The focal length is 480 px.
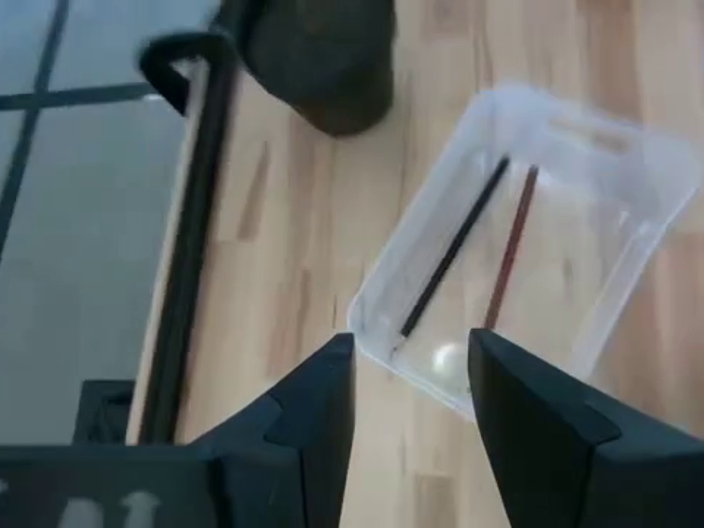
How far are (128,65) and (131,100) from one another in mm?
157

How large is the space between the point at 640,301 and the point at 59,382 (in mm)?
1595

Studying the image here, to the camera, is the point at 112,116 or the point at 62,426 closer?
the point at 62,426

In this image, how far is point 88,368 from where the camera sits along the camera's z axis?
142.6cm

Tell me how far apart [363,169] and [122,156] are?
147.4 centimetres

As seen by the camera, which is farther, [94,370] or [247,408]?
[94,370]

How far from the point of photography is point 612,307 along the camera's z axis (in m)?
0.320

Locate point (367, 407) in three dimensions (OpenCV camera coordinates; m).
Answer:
(0.011, 0.105, 0.348)

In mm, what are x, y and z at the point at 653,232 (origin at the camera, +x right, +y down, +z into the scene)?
(212, -22, 326)

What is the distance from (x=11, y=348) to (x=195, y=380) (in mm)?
1500

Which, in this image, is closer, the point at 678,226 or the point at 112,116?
the point at 678,226

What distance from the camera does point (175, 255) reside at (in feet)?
1.340

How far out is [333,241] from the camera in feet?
1.289

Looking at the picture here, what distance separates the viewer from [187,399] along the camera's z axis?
0.390 m

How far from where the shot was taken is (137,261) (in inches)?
58.48

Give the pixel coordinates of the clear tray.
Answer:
[654, 162]

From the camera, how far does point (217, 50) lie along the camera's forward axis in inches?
18.27

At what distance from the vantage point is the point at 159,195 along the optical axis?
5.021 feet
